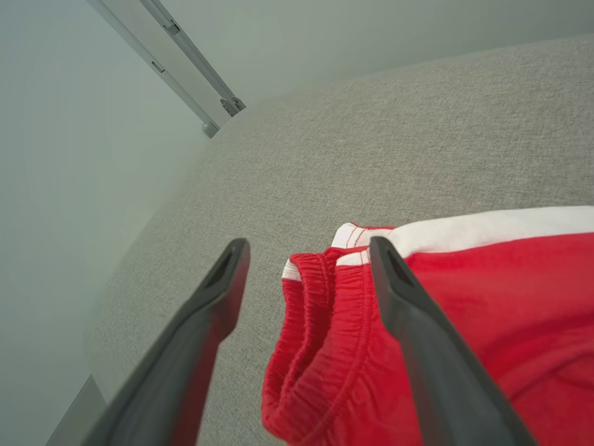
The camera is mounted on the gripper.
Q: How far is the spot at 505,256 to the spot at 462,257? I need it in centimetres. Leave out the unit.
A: 2.0
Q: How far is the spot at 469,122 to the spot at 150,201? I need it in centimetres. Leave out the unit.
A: 65.7
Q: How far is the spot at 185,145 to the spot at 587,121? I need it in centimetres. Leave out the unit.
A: 71.1
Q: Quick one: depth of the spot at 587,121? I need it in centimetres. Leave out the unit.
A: 16.2
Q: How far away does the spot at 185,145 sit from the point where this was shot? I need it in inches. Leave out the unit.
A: 28.3
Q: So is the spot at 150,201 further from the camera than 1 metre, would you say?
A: No.
